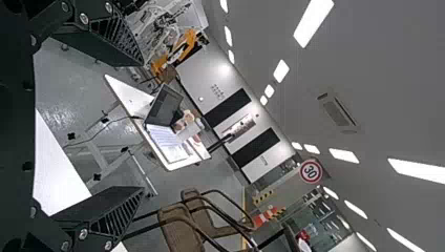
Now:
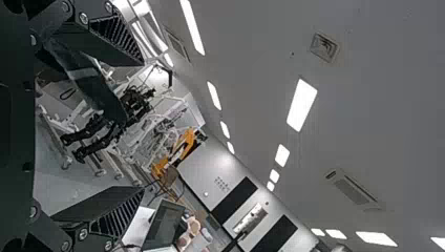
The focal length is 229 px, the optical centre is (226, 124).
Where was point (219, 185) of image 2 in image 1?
[215, 92]
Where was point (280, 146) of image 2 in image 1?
[281, 62]
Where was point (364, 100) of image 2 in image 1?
[379, 21]
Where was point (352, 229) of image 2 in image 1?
[326, 146]
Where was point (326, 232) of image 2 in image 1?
[304, 146]
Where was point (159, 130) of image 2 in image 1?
[159, 25]
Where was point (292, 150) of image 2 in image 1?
[292, 66]
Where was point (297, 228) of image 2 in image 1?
[279, 140]
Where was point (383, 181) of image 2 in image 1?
[368, 107]
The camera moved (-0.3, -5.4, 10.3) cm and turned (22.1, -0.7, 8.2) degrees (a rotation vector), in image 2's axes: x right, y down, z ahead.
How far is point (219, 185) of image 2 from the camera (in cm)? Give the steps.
Same point in image 1: (215, 92)
Lens distortion: small
Corrected for the turn = (215, 92) rotated by (-22.1, 0.7, -8.2) degrees = (220, 183)
Disparity in y = 183 - 185 = -2 px, too small to triangulate
Depth by eye ≈ 854.9 cm
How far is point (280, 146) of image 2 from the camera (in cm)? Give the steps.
Same point in image 1: (281, 62)
Lens distortion: small
Corrected for the turn = (281, 62) rotated by (-22.1, 0.7, -8.2) degrees = (279, 144)
Disparity in y = 144 - 146 = -2 px, too small to triangulate
Depth by eye ≈ 496.9 cm
